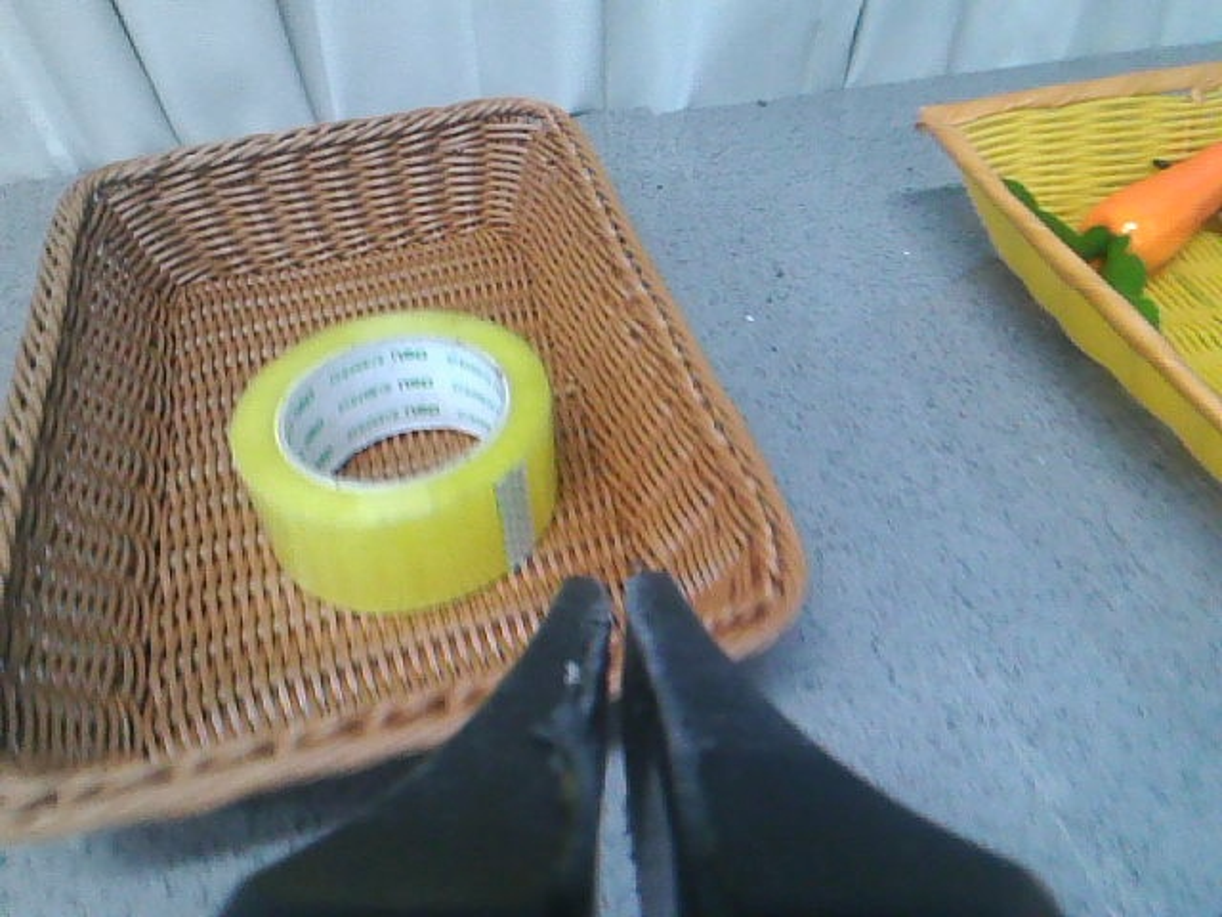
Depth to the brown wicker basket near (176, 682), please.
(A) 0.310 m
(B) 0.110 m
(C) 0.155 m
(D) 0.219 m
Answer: A
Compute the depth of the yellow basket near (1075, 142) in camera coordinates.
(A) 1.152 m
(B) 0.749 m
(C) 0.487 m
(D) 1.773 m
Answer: C
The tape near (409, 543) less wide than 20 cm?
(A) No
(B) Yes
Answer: B
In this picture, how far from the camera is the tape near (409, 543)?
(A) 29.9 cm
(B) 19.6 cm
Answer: A
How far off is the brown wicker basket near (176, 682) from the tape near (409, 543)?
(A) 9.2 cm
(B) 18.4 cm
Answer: A
